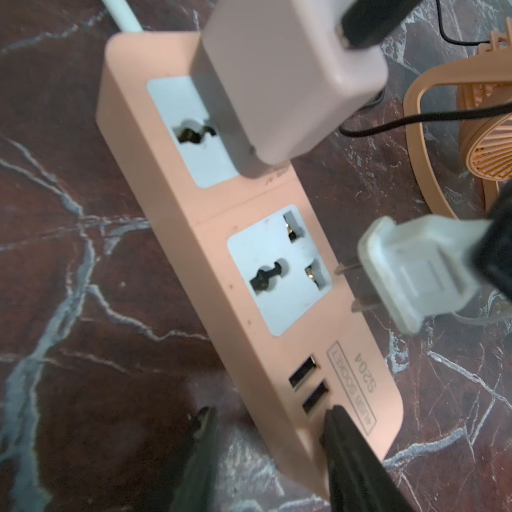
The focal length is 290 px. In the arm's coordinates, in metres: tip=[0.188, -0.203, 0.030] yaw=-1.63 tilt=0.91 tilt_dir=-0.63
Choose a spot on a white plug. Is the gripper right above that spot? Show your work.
White plug: at (414, 257)
Going straight down, the gripper lands at: (269, 417)
Gap right in the image ≈ 0.007 m
Gap up in the image ≈ 0.041 m
Image right, in the arm's axes = (cos(yaw), sin(yaw)) = (cos(-1.63), sin(-1.63)) = (-0.059, -0.998)
Image up, in the arm's axes = (-sin(yaw), cos(yaw)) = (0.998, -0.059)
Move = gap right * image right + gap up * image up = 0.007 * (-0.059, -0.998) + 0.041 * (0.998, -0.059) = (0.041, -0.009) m
Goal = tip + move = (0.188, -0.203) + (0.041, -0.009) = (0.229, -0.212) m
Length of the move = sqrt(0.041^2 + (-0.009)^2) = 0.042 m
Lined up (within 0.02 m)? 0.042 >= 0.02, so no
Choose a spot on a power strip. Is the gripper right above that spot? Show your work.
Power strip: at (237, 230)
Going straight down, the gripper lands at: (269, 417)
Gap right in the image ≈ -0.018 m
Gap up in the image ≈ 0.055 m
Image right, in the arm's axes = (cos(yaw), sin(yaw)) = (cos(-1.63), sin(-1.63)) = (-0.059, -0.998)
Image up, in the arm's axes = (-sin(yaw), cos(yaw)) = (0.998, -0.059)
Move = gap right * image right + gap up * image up = -0.018 * (-0.059, -0.998) + 0.055 * (0.998, -0.059) = (0.056, 0.015) m
Goal = tip + move = (0.188, -0.203) + (0.056, 0.015) = (0.244, -0.188) m
Length of the move = sqrt(0.056^2 + 0.015^2) = 0.058 m
Lined up (within 0.02 m)? 0.058 >= 0.02, so no
